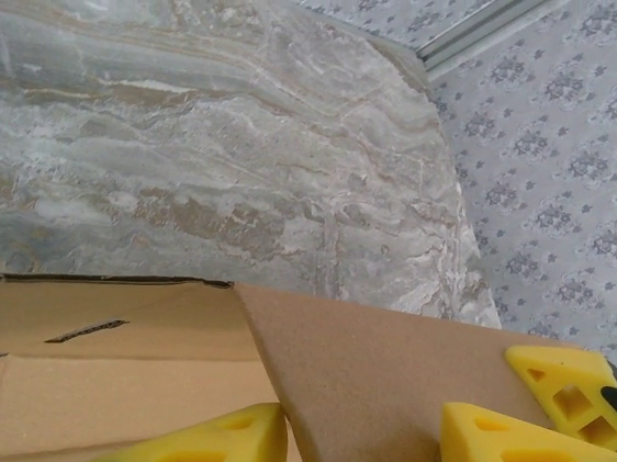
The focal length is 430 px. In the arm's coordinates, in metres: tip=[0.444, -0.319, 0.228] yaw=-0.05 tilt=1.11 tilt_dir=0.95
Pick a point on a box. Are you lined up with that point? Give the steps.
Box: pixel (362, 384)
Spot straight below the gripper: (362, 426)
Gap right in the image ≈ -0.001 m
Gap up in the image ≈ 0.009 m
Image right, in the arm's axes = (cos(yaw), sin(yaw)) = (cos(-0.05), sin(-0.05)) = (0.999, -0.050)
Image up, in the arm's axes = (-sin(yaw), cos(yaw)) = (0.050, 0.999)
Move = gap right × image right + gap up × image up = -0.001 × (0.999, -0.050) + 0.009 × (0.050, 0.999) = (-0.001, 0.009) m
Goal = tip + move = (0.444, -0.319) + (-0.001, 0.009) = (0.443, -0.310) m
Distance to move = √((-0.001)² + 0.009²) = 0.009 m
Lined up (within 0.02 m)? 0.009 < 0.02, so yes
